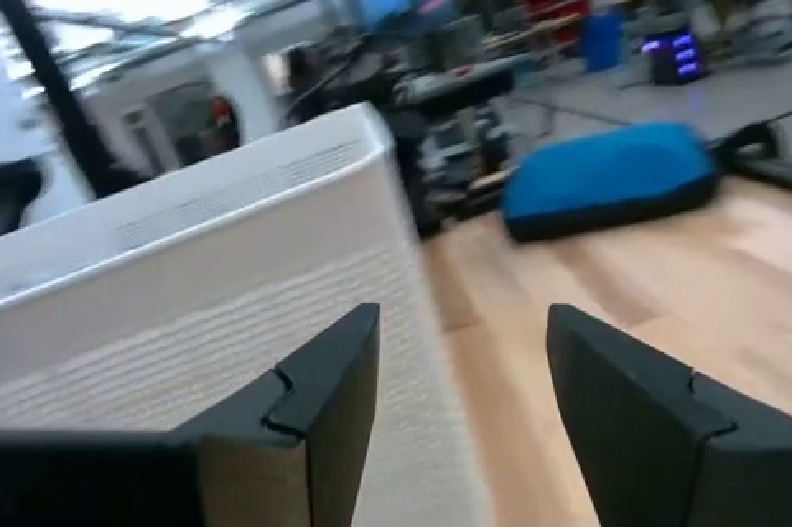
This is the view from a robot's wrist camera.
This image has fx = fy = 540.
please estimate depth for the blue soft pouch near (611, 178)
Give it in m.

About 0.603 m

